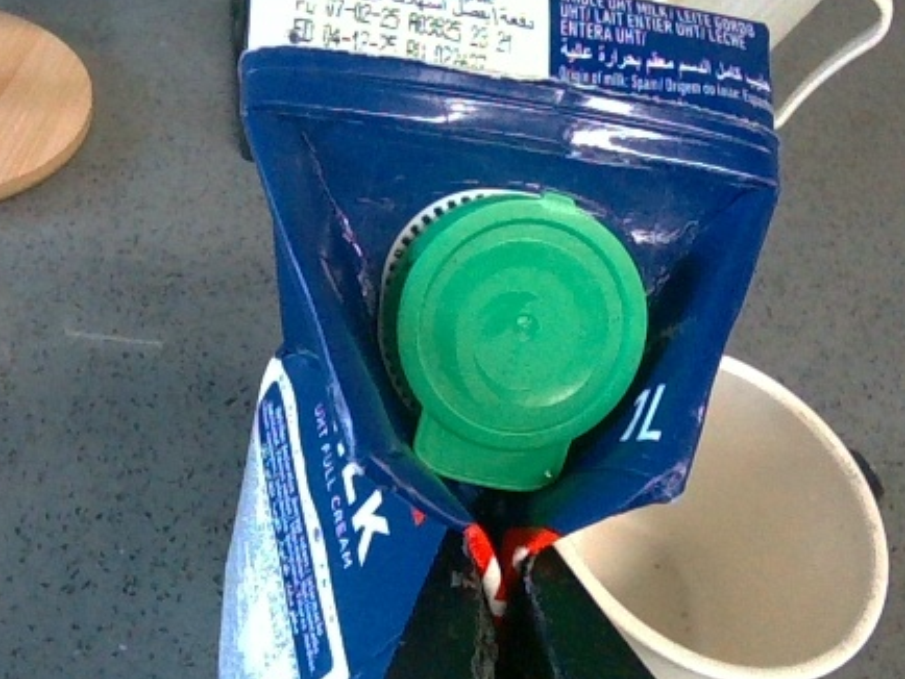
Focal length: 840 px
If the small white cup seen at (745,586) is to end up where the round green cap seen at (522,294) is now, must it go right or left in the camera view?
left
If you tore the picture into two strips with a vertical tear separating the round green cap seen at (522,294) from the small white cup seen at (745,586), which strip would the round green cap seen at (522,294) be on, the left or right strip?
left
